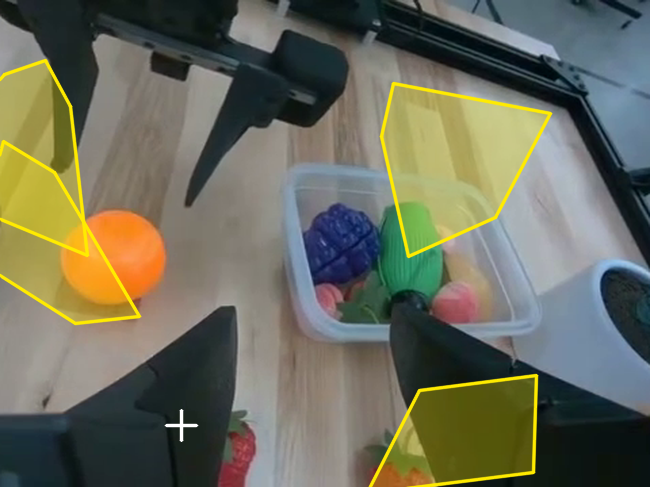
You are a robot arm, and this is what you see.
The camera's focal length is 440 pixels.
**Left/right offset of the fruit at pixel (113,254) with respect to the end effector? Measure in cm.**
9.3 centimeters left

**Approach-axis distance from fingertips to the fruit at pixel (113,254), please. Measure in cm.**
11.1 centimeters

